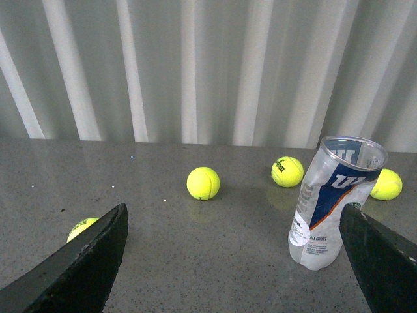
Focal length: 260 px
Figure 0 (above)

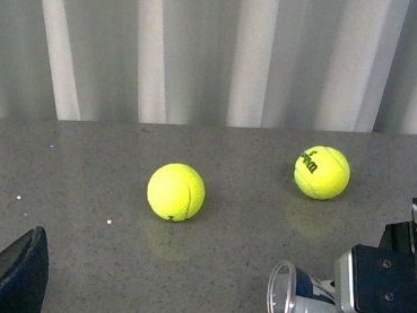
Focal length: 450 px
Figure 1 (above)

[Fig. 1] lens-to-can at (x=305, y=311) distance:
318 mm.
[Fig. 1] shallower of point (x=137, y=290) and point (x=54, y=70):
Point (x=137, y=290).
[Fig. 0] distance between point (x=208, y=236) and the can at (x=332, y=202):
214 mm.
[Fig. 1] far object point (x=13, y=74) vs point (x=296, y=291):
Point (x=13, y=74).
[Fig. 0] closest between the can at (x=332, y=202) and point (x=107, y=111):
The can at (x=332, y=202).
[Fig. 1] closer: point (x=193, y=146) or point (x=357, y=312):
Point (x=357, y=312).
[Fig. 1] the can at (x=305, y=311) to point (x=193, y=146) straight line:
405 mm.
